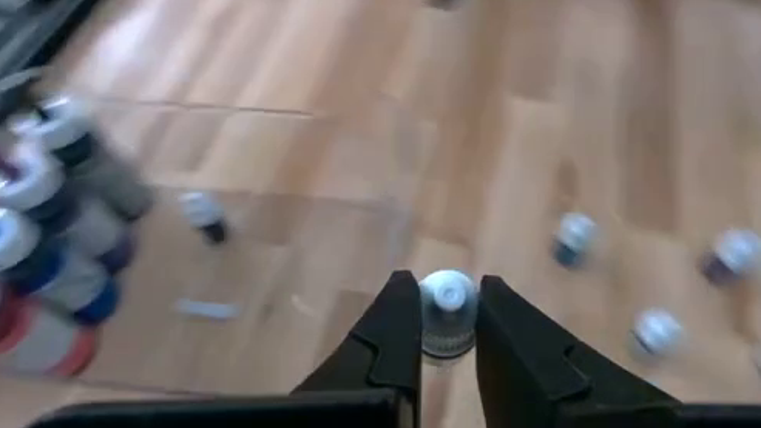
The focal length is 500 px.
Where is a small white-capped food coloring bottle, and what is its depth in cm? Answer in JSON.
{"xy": [445, 312], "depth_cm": 9.6}
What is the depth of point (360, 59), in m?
0.441
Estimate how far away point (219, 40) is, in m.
0.459
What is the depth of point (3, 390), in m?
0.308
